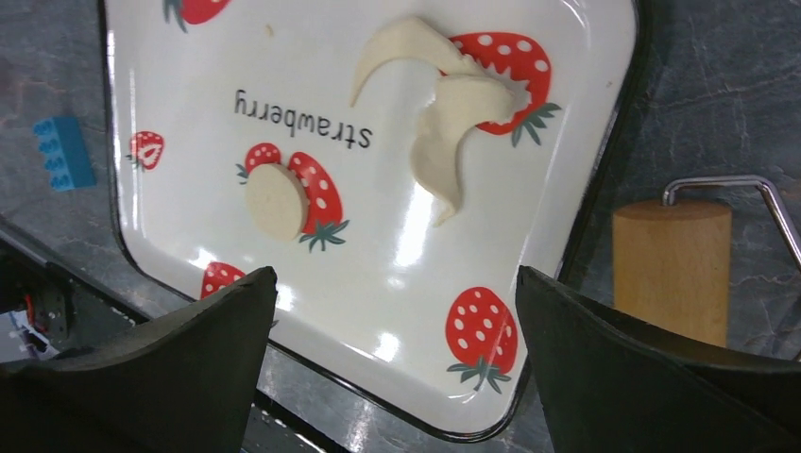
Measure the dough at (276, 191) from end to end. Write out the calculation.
Real size ≈ 5.3 cm
Edge pixels: (276, 164), (276, 239)
Apparent size = 239 − 164 = 75 px
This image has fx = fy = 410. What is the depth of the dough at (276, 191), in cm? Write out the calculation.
Depth = focal length × real size ÷ apparent size = 410 × 5.3 ÷ 75 = 29.0 cm
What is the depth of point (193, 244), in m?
0.331
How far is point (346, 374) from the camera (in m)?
0.276
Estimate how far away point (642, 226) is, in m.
0.155
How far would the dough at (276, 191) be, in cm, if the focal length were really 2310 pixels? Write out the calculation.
Depth = focal length × real size ÷ apparent size = 2310 × 5.3 ÷ 75 = 163.2 cm
